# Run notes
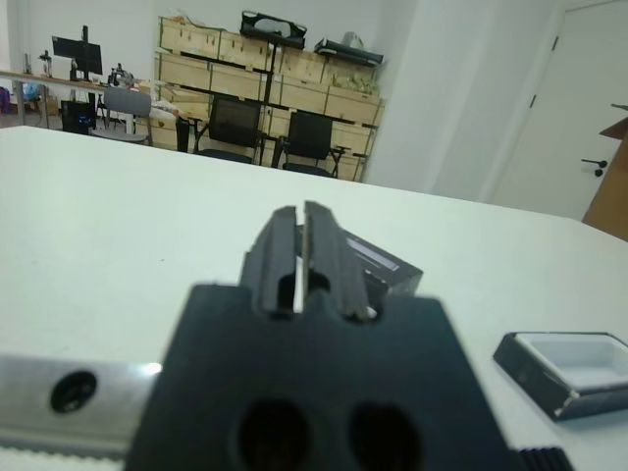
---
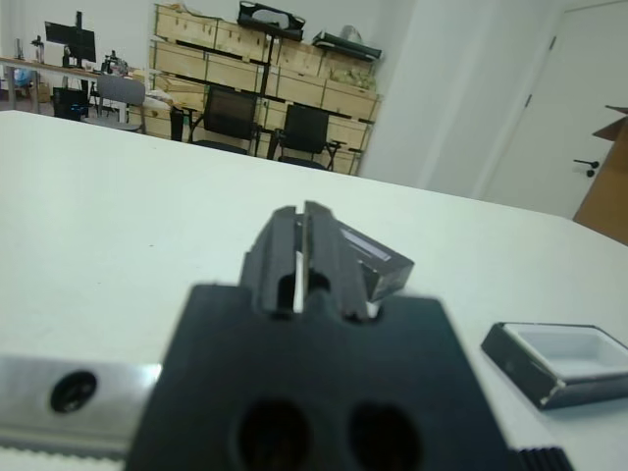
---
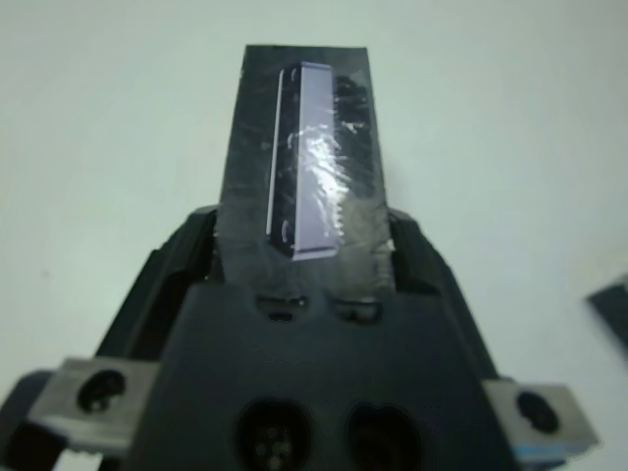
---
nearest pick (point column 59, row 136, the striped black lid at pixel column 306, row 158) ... striped black lid at pixel column 306, row 158
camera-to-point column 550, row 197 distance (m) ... 0.2
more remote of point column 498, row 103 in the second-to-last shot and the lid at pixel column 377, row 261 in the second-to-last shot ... point column 498, row 103 in the second-to-last shot
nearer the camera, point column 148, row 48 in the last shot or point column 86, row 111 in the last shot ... point column 86, row 111 in the last shot
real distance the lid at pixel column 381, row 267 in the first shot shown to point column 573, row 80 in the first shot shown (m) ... 2.9
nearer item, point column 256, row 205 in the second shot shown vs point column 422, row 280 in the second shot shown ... point column 422, row 280 in the second shot shown
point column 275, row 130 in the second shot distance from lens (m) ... 2.6
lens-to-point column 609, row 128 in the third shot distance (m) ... 0.2
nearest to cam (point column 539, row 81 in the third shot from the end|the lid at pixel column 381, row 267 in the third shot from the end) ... lid at pixel column 381, row 267 in the third shot from the end
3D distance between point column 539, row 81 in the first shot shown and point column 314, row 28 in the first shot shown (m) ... 2.1
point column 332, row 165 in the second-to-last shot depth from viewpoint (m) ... 2.8
